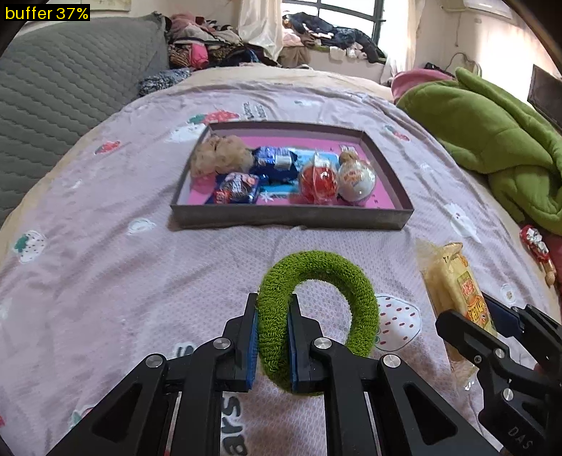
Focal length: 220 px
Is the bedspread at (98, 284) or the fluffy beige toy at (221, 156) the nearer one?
The bedspread.
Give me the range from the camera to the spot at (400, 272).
215 mm.
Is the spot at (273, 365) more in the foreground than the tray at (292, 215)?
Yes.
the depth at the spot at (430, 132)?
560 mm.
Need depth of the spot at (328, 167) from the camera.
252 mm.
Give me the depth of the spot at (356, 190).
254 mm.
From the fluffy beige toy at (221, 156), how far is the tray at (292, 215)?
118 mm.
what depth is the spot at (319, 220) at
251 mm.
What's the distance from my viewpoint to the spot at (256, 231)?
245 mm.
